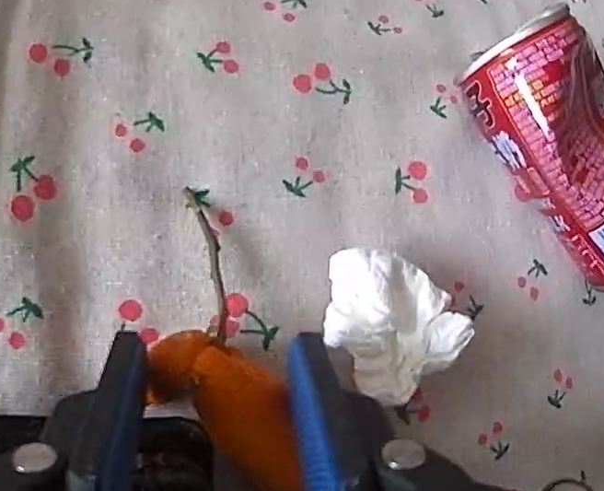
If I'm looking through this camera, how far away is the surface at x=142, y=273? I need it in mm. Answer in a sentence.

It's roughly 140 mm from the lens.

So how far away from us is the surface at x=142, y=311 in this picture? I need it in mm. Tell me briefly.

Looks like 138 mm.

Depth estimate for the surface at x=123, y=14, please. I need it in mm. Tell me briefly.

Approximately 152 mm.

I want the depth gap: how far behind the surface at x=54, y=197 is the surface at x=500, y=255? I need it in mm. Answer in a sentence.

It's 40 mm deeper.

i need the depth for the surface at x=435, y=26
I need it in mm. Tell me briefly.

Estimated at 187 mm.

